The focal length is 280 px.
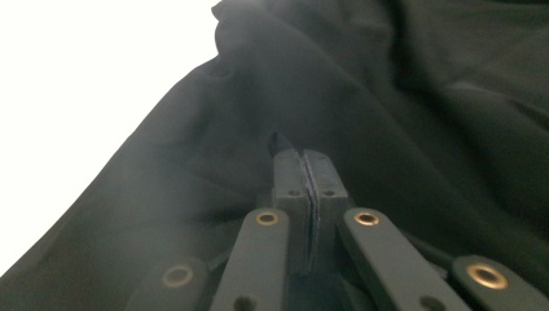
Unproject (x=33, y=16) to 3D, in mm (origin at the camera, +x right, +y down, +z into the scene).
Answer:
(-197, -114, 229)

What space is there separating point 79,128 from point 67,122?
0.011 m

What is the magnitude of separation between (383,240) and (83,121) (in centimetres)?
18.3

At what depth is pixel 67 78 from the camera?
0.191m

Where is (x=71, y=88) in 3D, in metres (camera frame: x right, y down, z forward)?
(-0.134, -0.044, 0.185)

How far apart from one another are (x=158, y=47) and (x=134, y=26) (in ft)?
0.118

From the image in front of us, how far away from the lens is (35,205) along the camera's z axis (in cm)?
14.6

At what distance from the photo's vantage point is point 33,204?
0.146 m

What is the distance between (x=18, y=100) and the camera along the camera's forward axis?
7.23 inches

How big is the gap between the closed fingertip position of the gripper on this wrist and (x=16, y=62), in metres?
0.228

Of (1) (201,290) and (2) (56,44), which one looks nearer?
(1) (201,290)

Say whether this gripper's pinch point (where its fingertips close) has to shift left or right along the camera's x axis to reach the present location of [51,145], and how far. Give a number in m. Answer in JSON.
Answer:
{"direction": "left", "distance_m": 0.140}

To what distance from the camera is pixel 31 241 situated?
0.123m

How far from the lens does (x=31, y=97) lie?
18.4 cm

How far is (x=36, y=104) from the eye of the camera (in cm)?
18.1

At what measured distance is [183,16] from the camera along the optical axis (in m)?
0.212

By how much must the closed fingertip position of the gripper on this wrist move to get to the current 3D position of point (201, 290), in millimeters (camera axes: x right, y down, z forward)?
(-22, 18, -62)

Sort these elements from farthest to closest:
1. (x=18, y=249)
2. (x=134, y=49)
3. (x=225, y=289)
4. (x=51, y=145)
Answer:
(x=134, y=49) → (x=51, y=145) → (x=18, y=249) → (x=225, y=289)

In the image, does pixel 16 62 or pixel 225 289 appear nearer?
pixel 225 289

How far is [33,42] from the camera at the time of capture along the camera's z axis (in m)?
0.213

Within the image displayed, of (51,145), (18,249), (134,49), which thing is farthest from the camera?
(134,49)

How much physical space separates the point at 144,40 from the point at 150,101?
6.0cm

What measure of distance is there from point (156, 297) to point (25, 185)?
0.155 m

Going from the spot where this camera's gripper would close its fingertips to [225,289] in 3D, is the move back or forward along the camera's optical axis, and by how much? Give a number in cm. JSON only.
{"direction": "back", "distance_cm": 6.4}

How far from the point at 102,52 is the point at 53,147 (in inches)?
3.09

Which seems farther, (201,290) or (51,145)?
(51,145)

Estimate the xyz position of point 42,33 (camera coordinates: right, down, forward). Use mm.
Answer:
(-180, -95, 217)
